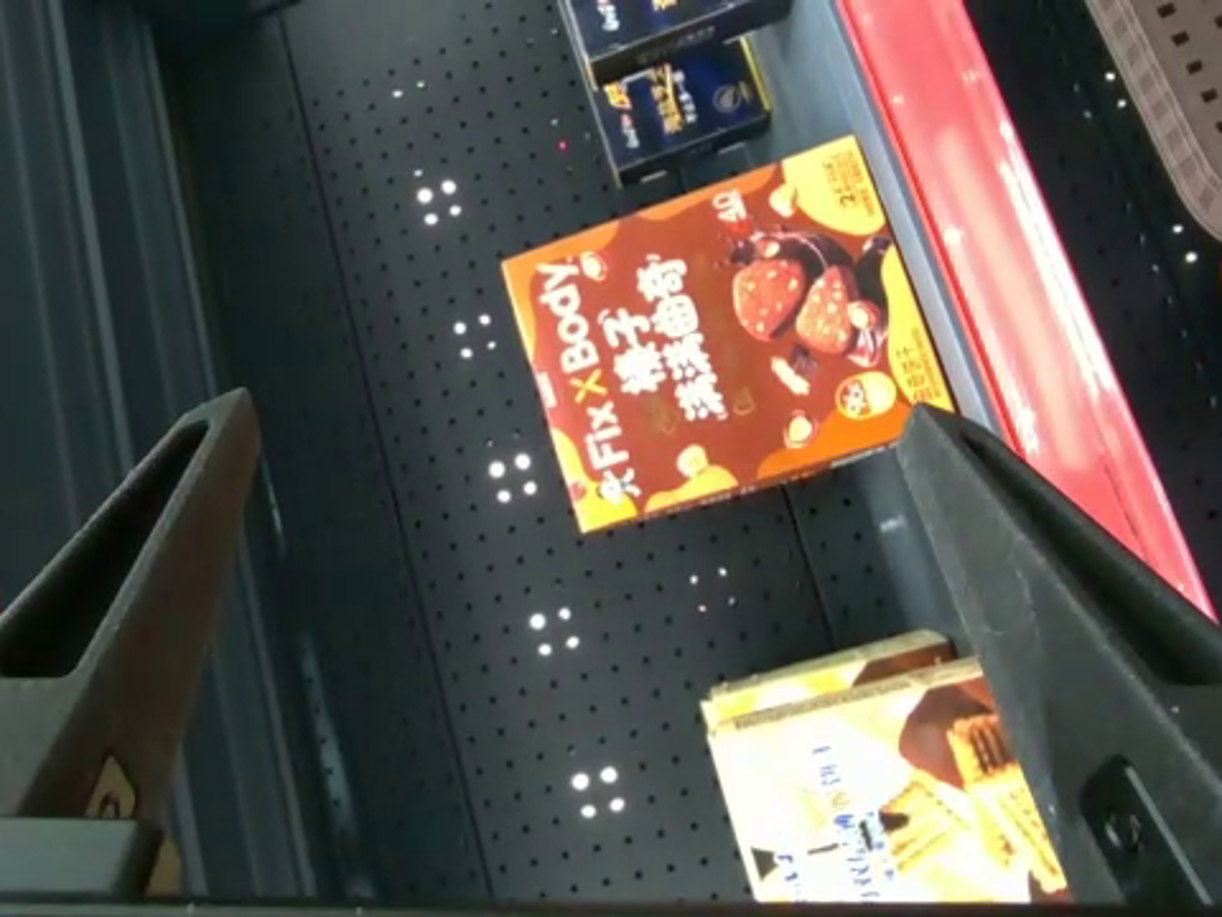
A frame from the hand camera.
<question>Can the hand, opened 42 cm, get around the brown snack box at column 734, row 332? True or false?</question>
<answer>true</answer>
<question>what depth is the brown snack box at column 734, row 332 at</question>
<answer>Its depth is about 372 mm.</answer>
